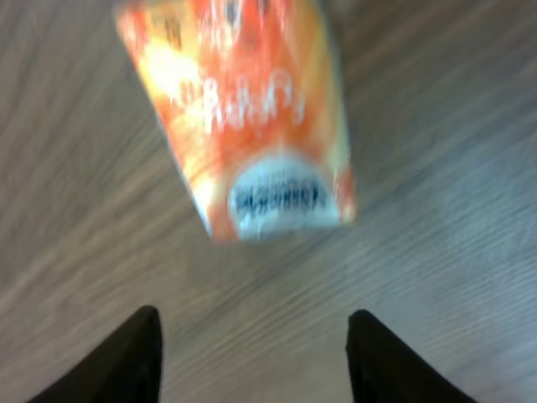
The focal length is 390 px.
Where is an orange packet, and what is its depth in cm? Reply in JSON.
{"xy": [226, 39], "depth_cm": 9.7}
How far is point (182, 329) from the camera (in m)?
0.193
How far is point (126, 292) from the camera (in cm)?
18.6
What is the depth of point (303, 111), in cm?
10.3
